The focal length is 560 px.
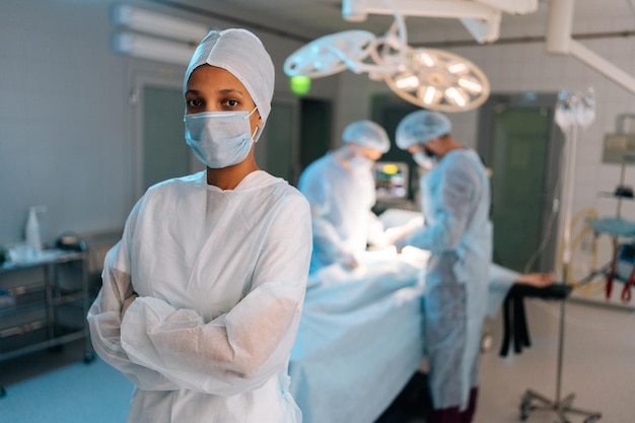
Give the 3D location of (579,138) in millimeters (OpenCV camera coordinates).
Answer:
(2201, -613, 4684)

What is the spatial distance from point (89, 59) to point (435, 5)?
1727 mm

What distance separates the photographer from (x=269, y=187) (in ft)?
3.20

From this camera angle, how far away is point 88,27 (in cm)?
275

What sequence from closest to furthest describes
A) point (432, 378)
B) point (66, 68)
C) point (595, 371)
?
point (66, 68)
point (432, 378)
point (595, 371)

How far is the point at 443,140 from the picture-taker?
2639 mm

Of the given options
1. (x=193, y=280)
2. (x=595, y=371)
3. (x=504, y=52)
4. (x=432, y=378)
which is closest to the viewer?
(x=193, y=280)

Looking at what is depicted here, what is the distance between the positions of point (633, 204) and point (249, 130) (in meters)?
4.54

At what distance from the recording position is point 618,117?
14.9ft

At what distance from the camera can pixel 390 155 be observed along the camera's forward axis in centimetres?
536

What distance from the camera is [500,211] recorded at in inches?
201

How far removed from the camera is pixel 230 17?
3.03 m

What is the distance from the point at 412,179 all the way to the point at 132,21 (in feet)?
8.52

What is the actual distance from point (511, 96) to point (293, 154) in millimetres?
2493

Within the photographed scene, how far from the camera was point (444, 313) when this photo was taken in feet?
8.36

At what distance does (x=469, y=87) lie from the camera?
8.18ft

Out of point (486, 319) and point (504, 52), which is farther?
point (504, 52)

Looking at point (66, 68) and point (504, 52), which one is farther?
point (504, 52)

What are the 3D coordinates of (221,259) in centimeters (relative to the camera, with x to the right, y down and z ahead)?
(-16, 8, 91)

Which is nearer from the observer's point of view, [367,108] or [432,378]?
[432,378]

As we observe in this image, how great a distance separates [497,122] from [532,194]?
733mm

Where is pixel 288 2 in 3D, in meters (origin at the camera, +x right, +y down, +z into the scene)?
(-0.19, -1.34, 3.59)

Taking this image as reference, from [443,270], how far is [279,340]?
71.1 inches
